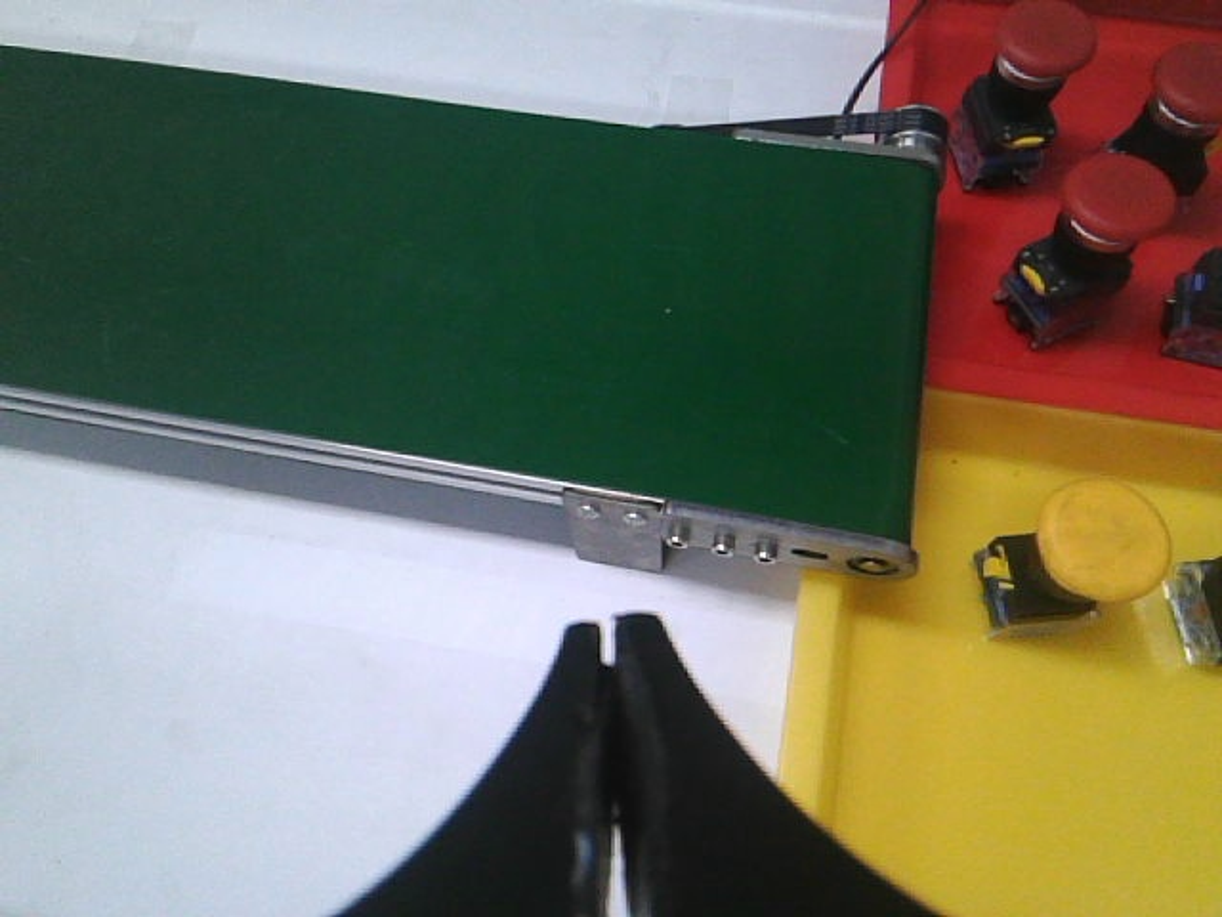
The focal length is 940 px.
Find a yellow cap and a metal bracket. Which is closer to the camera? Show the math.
Yellow cap: pixel (1100, 535), depth ~ 28.2 cm
Metal bracket: pixel (613, 526), depth ~ 32.2 cm
Depths: 28.2 < 32.2
Answer: yellow cap
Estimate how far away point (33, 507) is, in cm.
38.7
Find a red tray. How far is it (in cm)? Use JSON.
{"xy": [1114, 371], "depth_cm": 38.5}
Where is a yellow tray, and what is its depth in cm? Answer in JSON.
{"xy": [1037, 774], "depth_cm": 32.6}
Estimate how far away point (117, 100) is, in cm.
37.8
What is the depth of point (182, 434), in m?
0.327
